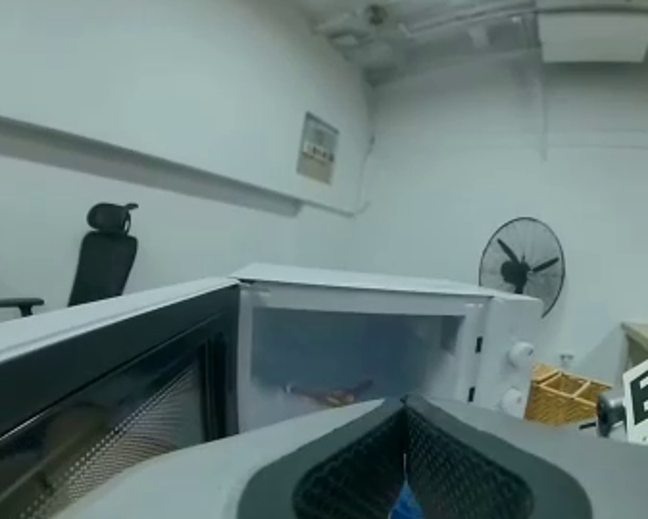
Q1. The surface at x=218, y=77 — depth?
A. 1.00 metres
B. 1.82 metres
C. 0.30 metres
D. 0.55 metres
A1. B

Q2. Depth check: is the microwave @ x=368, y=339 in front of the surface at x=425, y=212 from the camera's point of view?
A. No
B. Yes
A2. B

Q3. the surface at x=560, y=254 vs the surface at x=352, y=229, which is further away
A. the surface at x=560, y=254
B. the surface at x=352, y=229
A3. B

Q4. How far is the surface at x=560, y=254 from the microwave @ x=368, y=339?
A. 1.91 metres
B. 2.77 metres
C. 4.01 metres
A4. A

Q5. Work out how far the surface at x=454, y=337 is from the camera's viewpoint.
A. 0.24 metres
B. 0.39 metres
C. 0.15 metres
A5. B

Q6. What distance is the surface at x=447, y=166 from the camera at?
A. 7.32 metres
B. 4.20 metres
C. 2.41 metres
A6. C

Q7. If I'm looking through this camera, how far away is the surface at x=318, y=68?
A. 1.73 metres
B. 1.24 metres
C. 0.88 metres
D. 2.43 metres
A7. D

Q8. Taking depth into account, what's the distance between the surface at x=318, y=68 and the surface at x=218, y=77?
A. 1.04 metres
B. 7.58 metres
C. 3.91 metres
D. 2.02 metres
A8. A

